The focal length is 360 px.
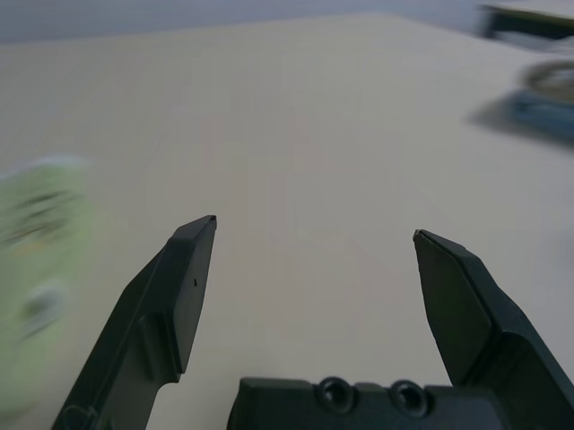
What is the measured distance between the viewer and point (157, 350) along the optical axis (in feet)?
0.266

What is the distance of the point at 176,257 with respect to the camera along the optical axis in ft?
0.305

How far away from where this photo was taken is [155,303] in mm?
79

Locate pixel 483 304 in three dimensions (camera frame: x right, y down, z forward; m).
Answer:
(0.046, 0.020, 0.083)

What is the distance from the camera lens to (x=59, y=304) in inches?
7.98

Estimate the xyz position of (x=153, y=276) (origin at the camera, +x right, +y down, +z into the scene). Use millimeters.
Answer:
(-33, 15, 87)

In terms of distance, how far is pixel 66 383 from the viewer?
171mm

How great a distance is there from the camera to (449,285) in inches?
3.89

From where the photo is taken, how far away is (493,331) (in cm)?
7.8

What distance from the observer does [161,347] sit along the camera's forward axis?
0.269ft

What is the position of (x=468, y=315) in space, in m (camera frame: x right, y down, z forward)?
(0.045, 0.025, 0.088)

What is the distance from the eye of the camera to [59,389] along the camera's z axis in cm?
16.9
